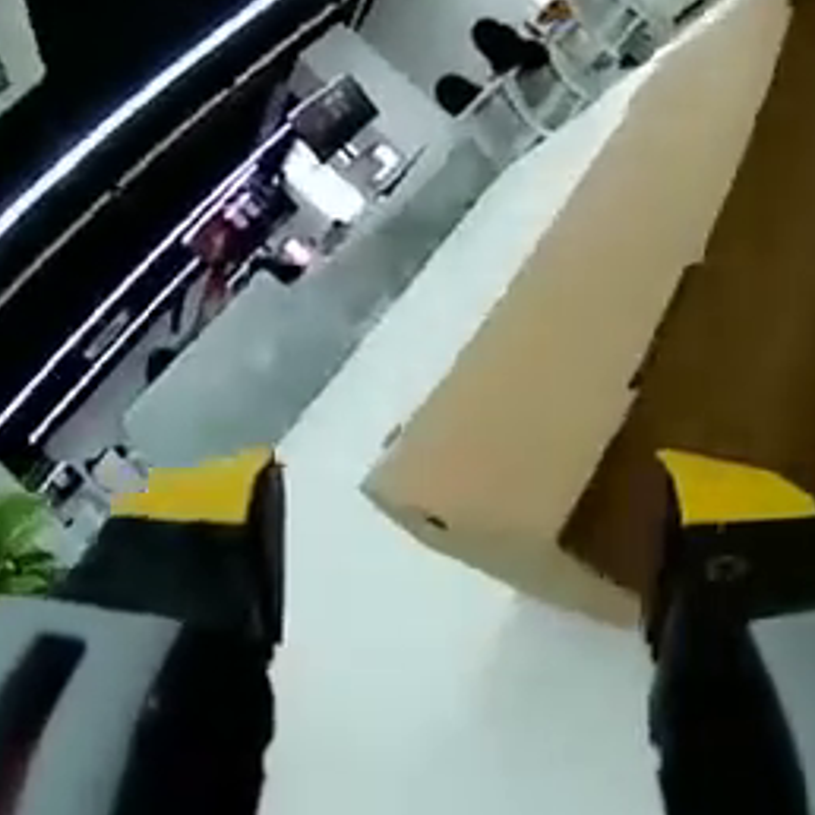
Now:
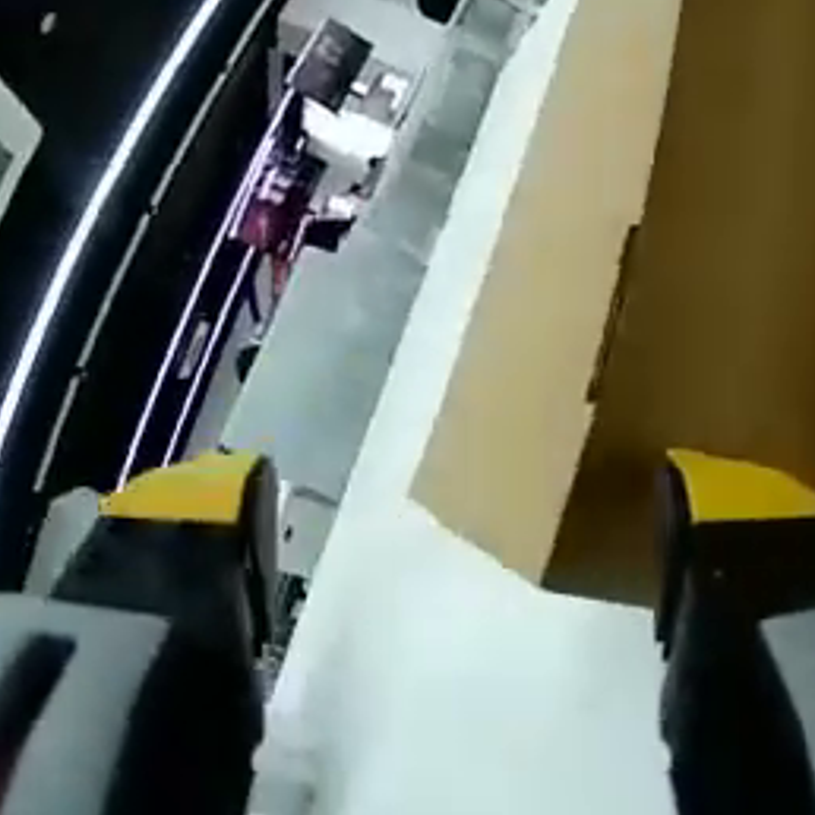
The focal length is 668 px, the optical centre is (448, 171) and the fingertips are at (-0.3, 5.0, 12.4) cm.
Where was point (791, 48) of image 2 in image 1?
out of view
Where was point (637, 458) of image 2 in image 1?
[625, 474]
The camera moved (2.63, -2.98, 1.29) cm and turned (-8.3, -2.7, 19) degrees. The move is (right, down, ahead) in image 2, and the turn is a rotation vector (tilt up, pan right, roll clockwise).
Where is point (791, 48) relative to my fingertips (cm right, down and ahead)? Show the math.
Same point in image 1: out of view, so can't triangulate
Depth ≈ 18.3 cm
Right of the camera ≈ 10.5 cm
Down from the camera ≈ -3.8 cm
From the fingertips = (right, down, depth) − fingertips = (10.5, -3.8, 18.3) − (-0.3, 5.0, 12.4) = (10.8, -8.8, 5.9) cm
If I closed now, would that point be between the fingertips? no
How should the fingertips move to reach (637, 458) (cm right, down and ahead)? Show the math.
Same point in image 1: (625, 474)
Lens distortion: large, but it mostly cancels out here
With the camera's turn undone = (625, 474) rotated by (8.3, 2.7, -19) degrees = (721, 294)
Shift in y = 294 − 458 = -164 px
Pixels from centre = 294 − 171 = 123 px
Depth = (focal length × move down − pixels from centre × move ahead) / shift = (668 × (-2.98) − 123 × 1.29) / (-164) = (-1990.64 − 158.67) / (-164) = -2149.31 / (-164) = 13.1 cm
Right of the camera ≈ 4.1 cm
Down from the camera ≈ 6.2 cm
From the fingertips = (right, down, depth) − fingertips = (4.1, 6.2, 13.1) − (-0.3, 5.0, 12.4) = (4.4, 1.2, 0.7) cm
If I closed now, would that point be between the fingertips? maybe
